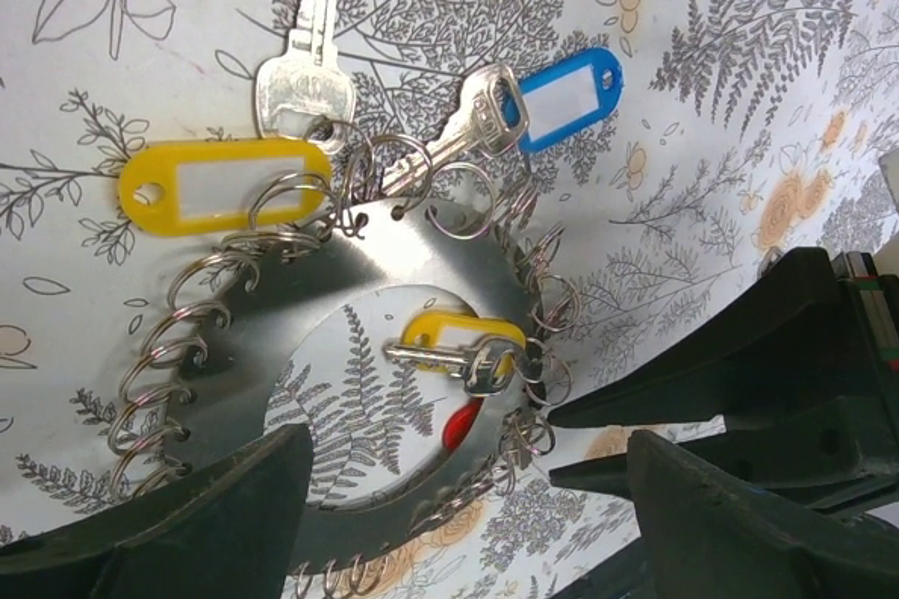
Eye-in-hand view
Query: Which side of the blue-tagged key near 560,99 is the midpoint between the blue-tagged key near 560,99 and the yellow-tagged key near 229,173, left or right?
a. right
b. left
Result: b.
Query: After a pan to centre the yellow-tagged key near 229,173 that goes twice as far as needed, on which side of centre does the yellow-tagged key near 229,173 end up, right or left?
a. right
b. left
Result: a.
